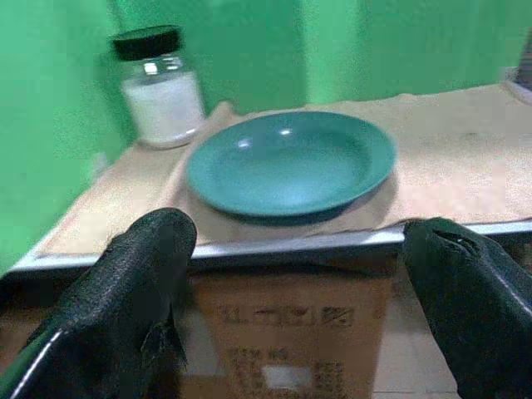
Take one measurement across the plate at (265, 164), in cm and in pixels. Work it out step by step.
Physical size ≈ 22.2 cm
Edge pixels: (187, 169), (394, 158)
Size in the image = √((394 - 187)² + (169 - 158)²) = 207 px
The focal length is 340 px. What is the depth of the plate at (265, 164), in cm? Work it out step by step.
Distance from the camera = focal length × physical size / size in the image = 340 × 22.2 / 207 = 36.5 cm
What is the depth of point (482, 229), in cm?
28.3
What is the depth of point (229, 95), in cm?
54.7
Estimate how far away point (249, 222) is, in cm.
32.7
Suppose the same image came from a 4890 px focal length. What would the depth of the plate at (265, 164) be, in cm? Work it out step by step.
Distance from the camera = focal length × physical size / size in the image = 4890 × 22.2 / 207 = 524.4 cm
